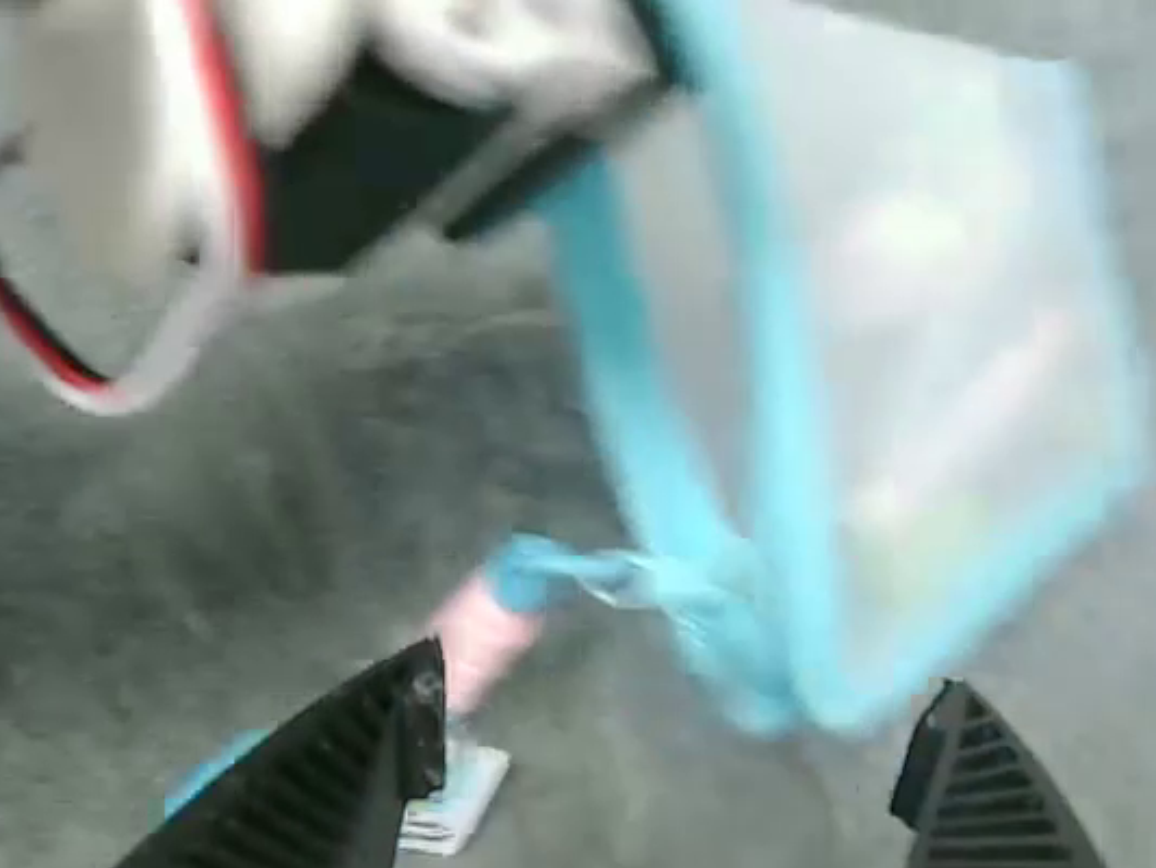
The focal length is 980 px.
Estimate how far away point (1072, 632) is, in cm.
28.3
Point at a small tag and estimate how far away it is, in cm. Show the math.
Position in the image: (441, 823)
Opposite edges: (424, 851), (480, 746)
Span in pixels = sqrt((480 - 424)**2 + (851 - 746)**2) = 119 px
Physical span ~ 2.6 cm
Distance from the camera = focal length * physical span / span in pixels = 980 * 2.6 / 119 = 21.4 cm
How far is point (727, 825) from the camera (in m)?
0.241
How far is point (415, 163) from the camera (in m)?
0.100
